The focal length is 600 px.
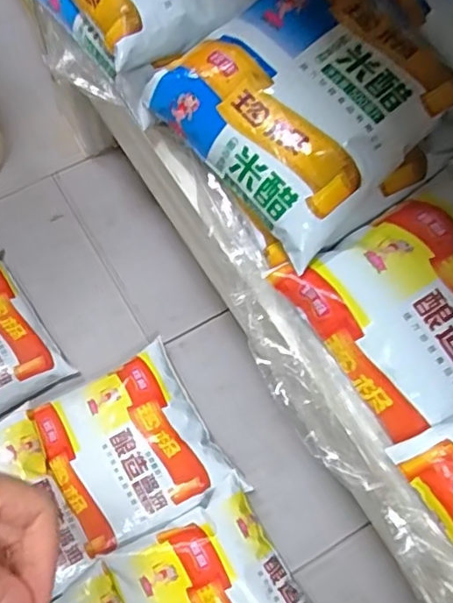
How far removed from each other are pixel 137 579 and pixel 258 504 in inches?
4.22

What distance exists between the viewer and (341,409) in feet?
0.986

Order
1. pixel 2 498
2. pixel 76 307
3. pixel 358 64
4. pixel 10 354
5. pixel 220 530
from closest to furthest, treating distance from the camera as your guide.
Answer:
pixel 2 498 → pixel 358 64 → pixel 220 530 → pixel 10 354 → pixel 76 307

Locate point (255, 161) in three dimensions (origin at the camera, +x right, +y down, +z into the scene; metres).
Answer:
(0.014, -0.071, 0.304)

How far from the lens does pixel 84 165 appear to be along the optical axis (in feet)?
1.853

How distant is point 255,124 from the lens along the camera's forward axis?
0.305 metres

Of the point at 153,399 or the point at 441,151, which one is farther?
the point at 153,399

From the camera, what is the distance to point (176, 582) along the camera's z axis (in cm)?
40.8

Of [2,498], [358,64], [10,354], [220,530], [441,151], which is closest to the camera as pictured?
[2,498]

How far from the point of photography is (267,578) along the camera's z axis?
1.362 ft

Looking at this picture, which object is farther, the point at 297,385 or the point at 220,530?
the point at 220,530

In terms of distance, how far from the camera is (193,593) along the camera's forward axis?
40.5 cm

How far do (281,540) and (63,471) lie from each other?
17.3 cm

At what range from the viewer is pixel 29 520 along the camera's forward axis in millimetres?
279

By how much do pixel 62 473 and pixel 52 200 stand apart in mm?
250

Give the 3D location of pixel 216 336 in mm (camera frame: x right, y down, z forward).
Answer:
(-8, 30, 510)

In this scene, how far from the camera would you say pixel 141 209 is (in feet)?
1.784

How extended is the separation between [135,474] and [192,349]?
11.7 cm

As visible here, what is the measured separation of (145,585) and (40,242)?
0.304 meters

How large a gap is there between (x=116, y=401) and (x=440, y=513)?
0.837 ft

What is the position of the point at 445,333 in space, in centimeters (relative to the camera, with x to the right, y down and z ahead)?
(10.7, 1.6, 29.7)

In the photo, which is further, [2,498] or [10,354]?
[10,354]

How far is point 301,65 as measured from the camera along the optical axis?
0.996 feet
